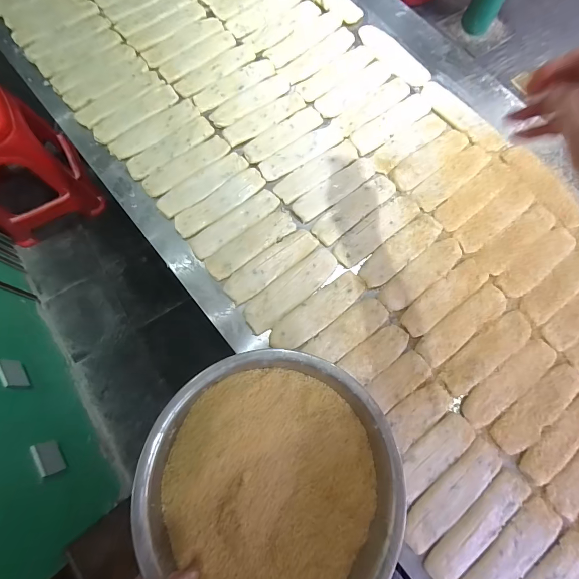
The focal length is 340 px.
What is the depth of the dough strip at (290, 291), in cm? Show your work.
Endpoints: (248, 325), (332, 255)
True size: about 19.0 cm
Size in pixels = sqrt((332 - 248)^2 + (325 - 255)^2) = 109 px
Distance from the camera = focal length * true size / size in pixels = 340 * 19.0 / 109 = 59.3 cm
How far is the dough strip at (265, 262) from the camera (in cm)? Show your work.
Endpoints: (229, 296), (311, 234)
True size: about 18.4 cm
Size in pixels = sqrt((311 - 229)^2 + (296 - 234)^2) = 103 px
Distance from the camera = focal length * true size / size in pixels = 340 * 18.4 / 103 = 60.7 cm
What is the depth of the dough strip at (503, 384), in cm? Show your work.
Endpoints: (466, 420), (550, 347)
True size: about 18.5 cm
Size in pixels = sqrt((550 - 466)^2 + (420 - 347)^2) = 111 px
Distance from the camera = focal length * true size / size in pixels = 340 * 18.5 / 111 = 56.7 cm
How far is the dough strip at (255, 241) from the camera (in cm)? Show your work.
Endpoints: (209, 273), (290, 216)
True size: about 17.7 cm
Size in pixels = sqrt((290 - 209)^2 + (273 - 216)^2) = 99 px
Distance from the camera = focal length * true size / size in pixels = 340 * 17.7 / 99 = 60.8 cm
